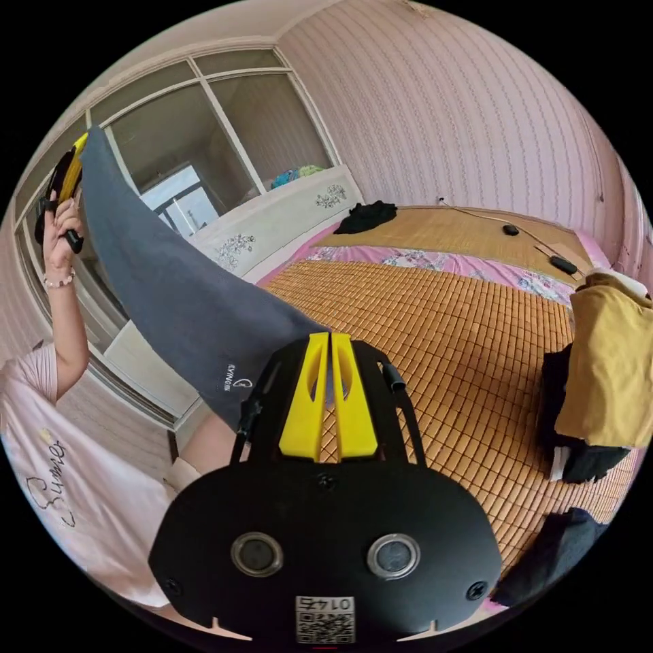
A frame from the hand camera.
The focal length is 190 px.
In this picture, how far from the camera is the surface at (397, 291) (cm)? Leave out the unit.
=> 71.8
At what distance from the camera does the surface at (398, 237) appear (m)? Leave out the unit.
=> 1.046
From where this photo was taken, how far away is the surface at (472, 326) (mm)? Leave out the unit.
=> 483
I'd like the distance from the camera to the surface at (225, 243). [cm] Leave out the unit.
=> 115.8
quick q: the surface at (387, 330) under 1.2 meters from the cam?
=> Yes
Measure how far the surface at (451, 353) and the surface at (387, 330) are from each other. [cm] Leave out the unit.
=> 21.8
